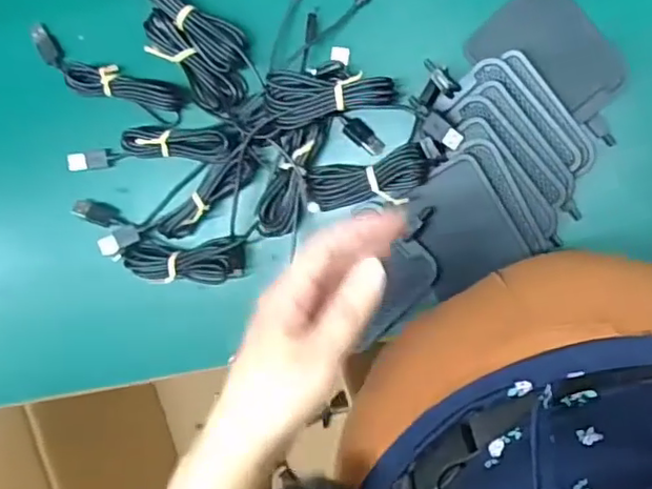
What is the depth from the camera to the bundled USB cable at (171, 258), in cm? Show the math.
Edges: (100, 252), (247, 261)
Physical span across the line of sight ≈ 11.3 cm
Span in pixels = √((247 − 100)² + (261 − 252)²) = 147 px
Focal length ≈ 640 px
Distance from the camera = focal length × physical span / span in pixels = 640 × 11.3 / 147 = 49.2 cm
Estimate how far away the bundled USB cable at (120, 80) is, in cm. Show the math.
Edges: (31, 39), (186, 107)
Physical span across the line of sight ≈ 13.1 cm
Span in pixels = √((186 − 31)² + (107 − 39)²) = 169 px
Distance from the camera = focal length × physical span / span in pixels = 640 × 13.1 / 169 = 49.6 cm
